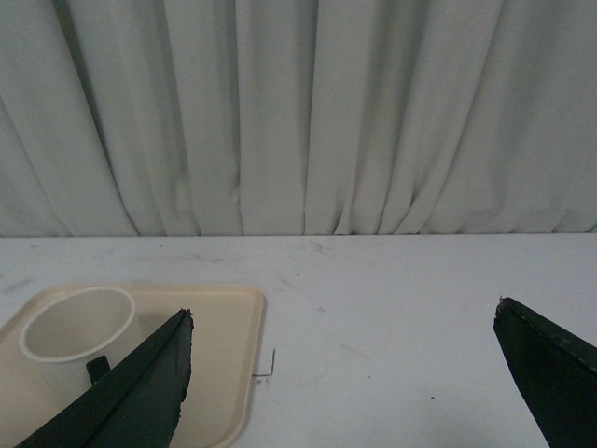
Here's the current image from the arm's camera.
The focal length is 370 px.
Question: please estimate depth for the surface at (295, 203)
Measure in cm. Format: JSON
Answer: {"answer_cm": 58.8}

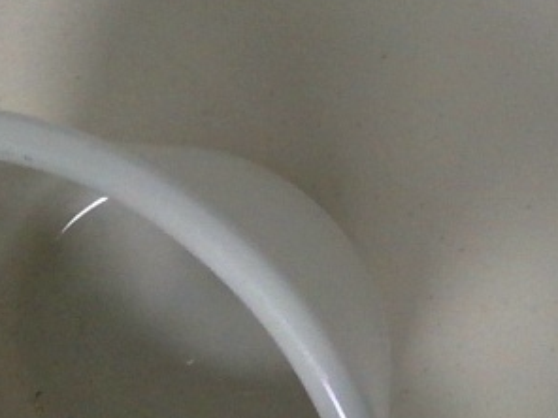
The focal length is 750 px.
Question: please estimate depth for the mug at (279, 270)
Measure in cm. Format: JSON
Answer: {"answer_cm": 7.5}

